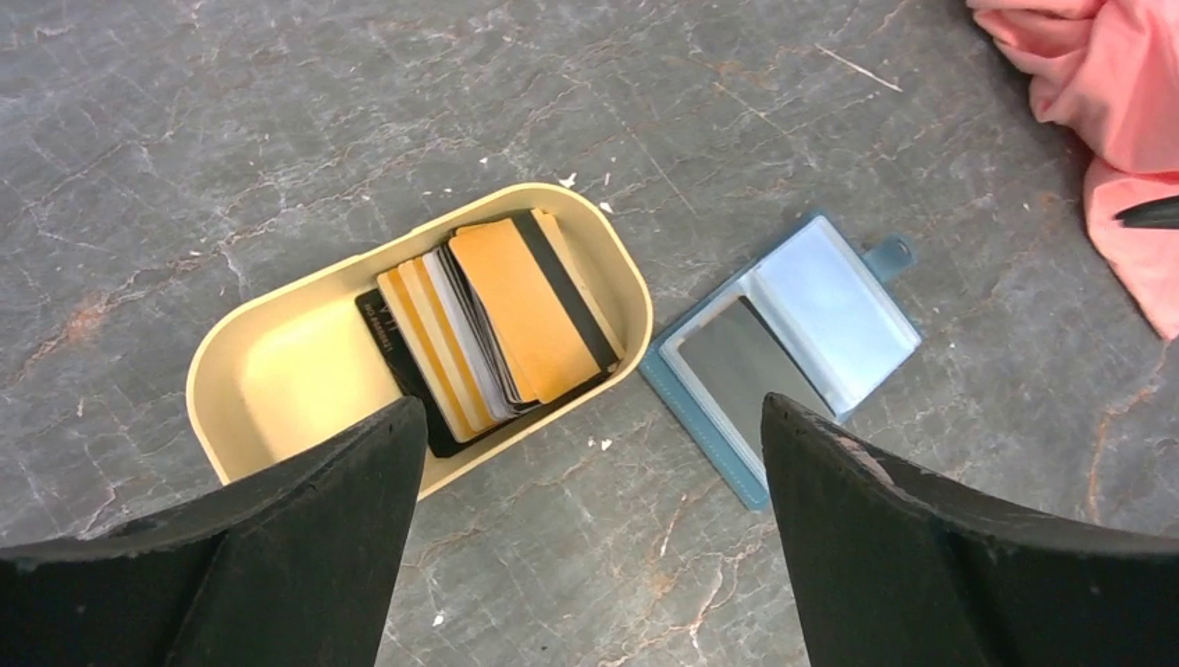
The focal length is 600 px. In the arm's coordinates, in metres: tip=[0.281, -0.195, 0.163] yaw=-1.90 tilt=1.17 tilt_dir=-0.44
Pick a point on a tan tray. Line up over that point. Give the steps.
Tan tray: pixel (288, 371)
Spot straight below the gripper: (514, 456)
Offset right in the picture ≈ -0.103 m
Offset up in the picture ≈ 0.035 m
Picture right, in the arm's axes = (cos(yaw), sin(yaw)) = (cos(-1.90), sin(-1.90)) = (-0.323, -0.946)
Picture up, in the arm's axes = (-sin(yaw), cos(yaw)) = (0.946, -0.323)
Move = offset right · picture right + offset up · picture up = -0.103 · (-0.323, -0.946) + 0.035 · (0.946, -0.323) = (0.066, 0.086) m
Goal = tip + move = (0.281, -0.195) + (0.066, 0.086) = (0.347, -0.109) m
Length of the move = √(0.066² + 0.086²) = 0.108 m
Lined up to begin with (within 0.02 m)? 0.108 ≥ 0.02, so no
